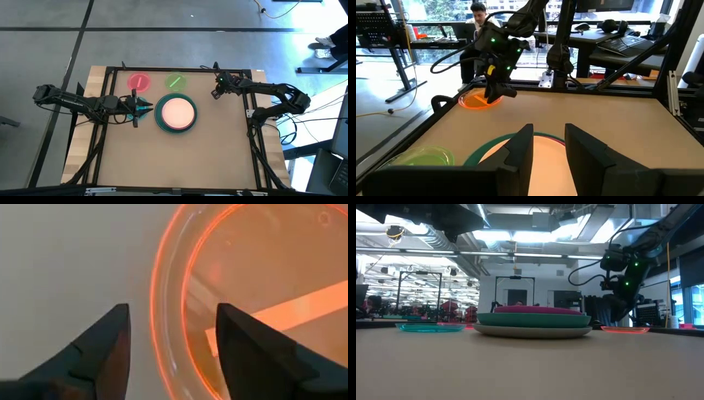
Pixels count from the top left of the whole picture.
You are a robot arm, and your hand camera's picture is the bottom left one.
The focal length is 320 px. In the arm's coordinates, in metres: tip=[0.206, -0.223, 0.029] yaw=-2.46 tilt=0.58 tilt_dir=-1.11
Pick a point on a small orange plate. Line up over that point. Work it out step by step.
Small orange plate: at (287, 307)
Spot straight below the gripper: (154, 329)
Gap right in the picture ≈ 0.066 m
Gap up in the picture ≈ 0.011 m
Picture right, in the arm's axes = (cos(yaw), sin(yaw)) = (cos(-2.46), sin(-2.46)) = (-0.777, -0.630)
Picture up, in the arm's axes = (-sin(yaw), cos(yaw)) = (0.630, -0.777)
Move = gap right × picture right + gap up × picture up = 0.066 × (-0.777, -0.630) + 0.011 × (0.630, -0.777) = (-0.044, -0.050) m
New position = tip + move = (0.206, -0.223) + (-0.044, -0.050) = (0.162, -0.273) m
Length of the move = √((-0.044)² + (-0.050)²) = 0.067 m
Lined up before moving (within 0.02 m)? 0.067 ≥ 0.02, so no
